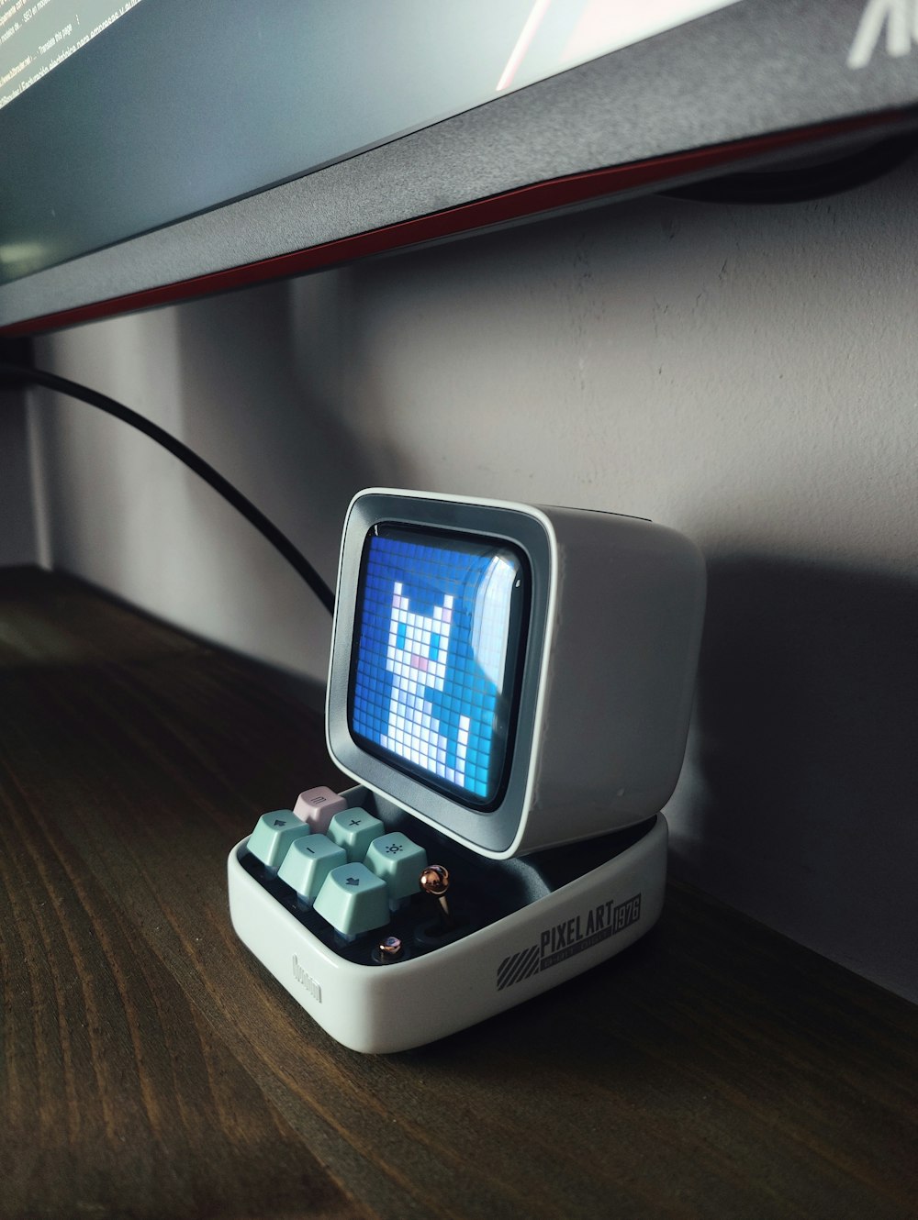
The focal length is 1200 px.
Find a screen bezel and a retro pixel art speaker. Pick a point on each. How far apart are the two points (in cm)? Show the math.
Screen bezel: at (531, 659), depth ≈ 26.2 cm
Retro pixel art speaker: at (478, 762), depth ≈ 27.5 cm
Gap in the image plane ≈ 2.7 cm
Depth gap = 27.5 − 26.2 = 1.3 cm
Straight-line distance = √(gap in the image plane² + depth gap²) = √(2.7² + 1.3²) = 3.0 cm
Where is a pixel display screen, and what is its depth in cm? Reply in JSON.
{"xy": [439, 658], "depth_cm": 28.8}
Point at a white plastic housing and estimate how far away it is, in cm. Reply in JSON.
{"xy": [462, 961], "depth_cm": 25.2}
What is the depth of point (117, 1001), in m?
0.271
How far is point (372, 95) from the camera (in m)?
0.287
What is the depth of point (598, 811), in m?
0.272
